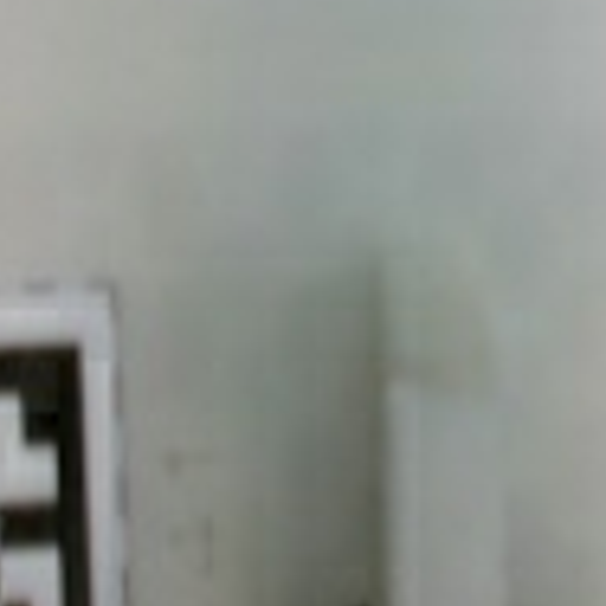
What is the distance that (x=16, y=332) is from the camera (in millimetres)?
112

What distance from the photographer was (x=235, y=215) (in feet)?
0.36

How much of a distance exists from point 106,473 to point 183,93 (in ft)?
0.08

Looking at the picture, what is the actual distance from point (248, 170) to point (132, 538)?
0.03m

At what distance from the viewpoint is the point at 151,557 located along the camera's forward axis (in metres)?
0.12

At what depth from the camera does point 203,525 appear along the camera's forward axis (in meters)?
0.11

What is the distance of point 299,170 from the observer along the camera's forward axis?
10.7cm

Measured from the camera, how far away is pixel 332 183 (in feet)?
0.35

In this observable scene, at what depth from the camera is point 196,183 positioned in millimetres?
108

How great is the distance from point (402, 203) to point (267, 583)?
2.9 centimetres

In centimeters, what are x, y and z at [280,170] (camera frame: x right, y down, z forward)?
(-0.2, -0.8, 10.7)

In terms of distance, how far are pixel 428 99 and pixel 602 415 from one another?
0.03m

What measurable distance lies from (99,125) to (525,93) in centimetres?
4.5

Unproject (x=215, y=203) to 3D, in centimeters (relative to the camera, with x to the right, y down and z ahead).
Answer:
(-0.9, -0.6, 10.8)

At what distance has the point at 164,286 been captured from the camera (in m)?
0.11

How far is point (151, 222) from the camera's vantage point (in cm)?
10.9

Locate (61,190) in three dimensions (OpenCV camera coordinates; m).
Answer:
(-0.025, -0.007, 0.109)
